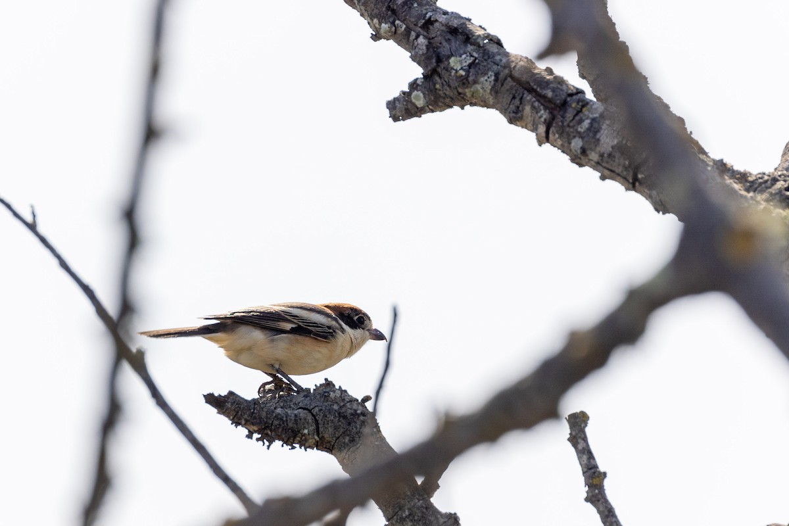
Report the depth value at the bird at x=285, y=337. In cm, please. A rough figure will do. 84 cm
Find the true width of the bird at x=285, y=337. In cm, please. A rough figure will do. 6 cm
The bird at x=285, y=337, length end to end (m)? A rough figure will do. 0.17 m
